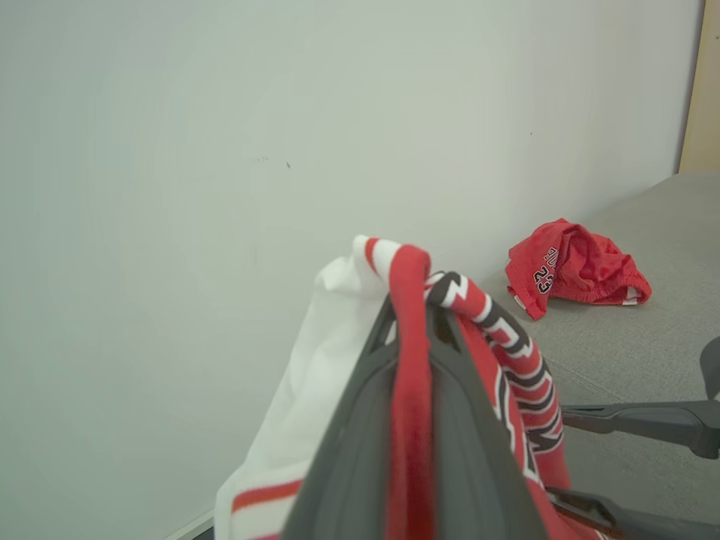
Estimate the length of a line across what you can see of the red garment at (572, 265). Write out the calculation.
Actual size ≈ 18.5 cm
Edge pixels: (507, 275), (631, 256)
Size in the image = √((631 − 507)² + (275 − 256)²) = 125 px
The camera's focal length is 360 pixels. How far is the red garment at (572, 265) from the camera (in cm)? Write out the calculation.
Distance from the camera = focal length × actual size ÷ size in the image = 360 × 18.5 ÷ 125 = 53.3 cm
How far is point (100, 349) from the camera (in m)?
0.461
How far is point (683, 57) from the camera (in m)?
1.183
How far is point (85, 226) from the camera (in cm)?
41.6
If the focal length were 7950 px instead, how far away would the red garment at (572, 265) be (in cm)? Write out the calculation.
Distance from the camera = focal length × actual size ÷ size in the image = 7950 × 18.5 ÷ 125 = 1176.6 cm
